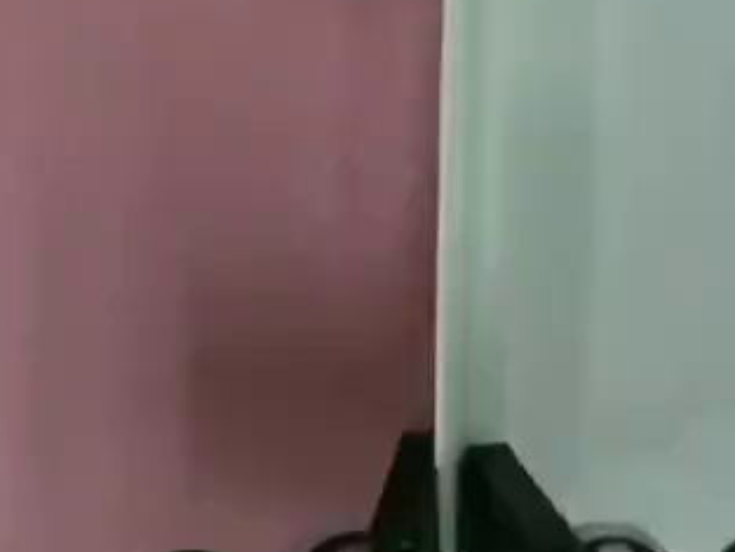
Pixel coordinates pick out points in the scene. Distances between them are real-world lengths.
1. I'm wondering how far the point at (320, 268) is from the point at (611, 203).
52 mm
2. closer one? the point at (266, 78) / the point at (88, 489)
the point at (266, 78)
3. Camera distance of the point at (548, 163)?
150 mm
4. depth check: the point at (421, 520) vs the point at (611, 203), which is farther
the point at (611, 203)
